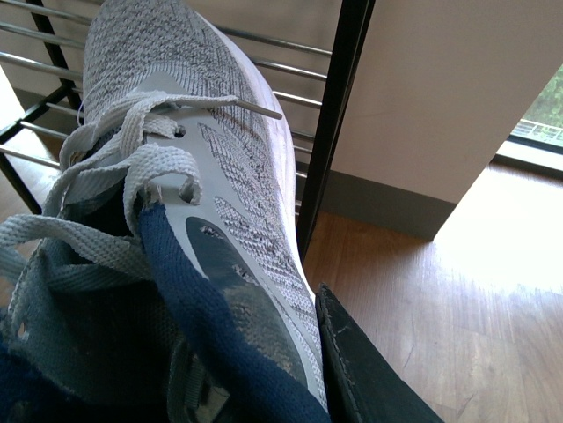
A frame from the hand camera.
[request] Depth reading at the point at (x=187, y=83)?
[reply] 13.3 centimeters
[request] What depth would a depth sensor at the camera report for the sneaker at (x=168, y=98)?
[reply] 10.2 centimeters
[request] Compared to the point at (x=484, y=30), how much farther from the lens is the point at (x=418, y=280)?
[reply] 27.1 centimeters
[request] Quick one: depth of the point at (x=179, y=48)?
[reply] 14.2 centimeters
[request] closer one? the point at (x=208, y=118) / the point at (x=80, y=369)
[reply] the point at (x=80, y=369)
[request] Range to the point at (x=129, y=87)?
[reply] 13.6 centimeters
